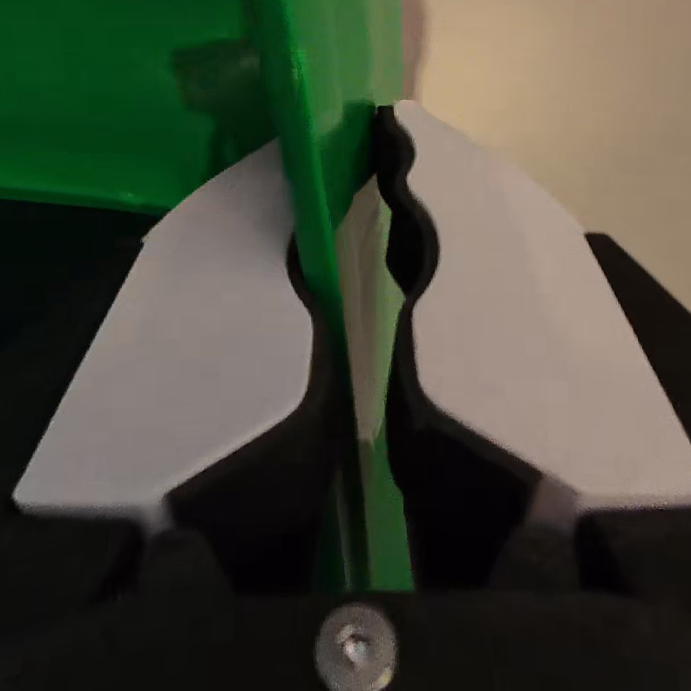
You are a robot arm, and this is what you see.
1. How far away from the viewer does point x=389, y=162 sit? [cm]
11.8 centimetres
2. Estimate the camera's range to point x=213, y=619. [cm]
6.0 centimetres
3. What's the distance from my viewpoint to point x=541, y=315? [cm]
8.5 centimetres
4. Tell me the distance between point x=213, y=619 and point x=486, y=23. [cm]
39.9 centimetres
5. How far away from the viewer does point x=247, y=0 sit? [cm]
16.3 centimetres
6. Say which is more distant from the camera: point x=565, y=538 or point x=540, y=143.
point x=540, y=143
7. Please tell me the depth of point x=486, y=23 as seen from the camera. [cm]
38.2 centimetres
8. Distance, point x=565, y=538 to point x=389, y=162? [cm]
7.1 centimetres
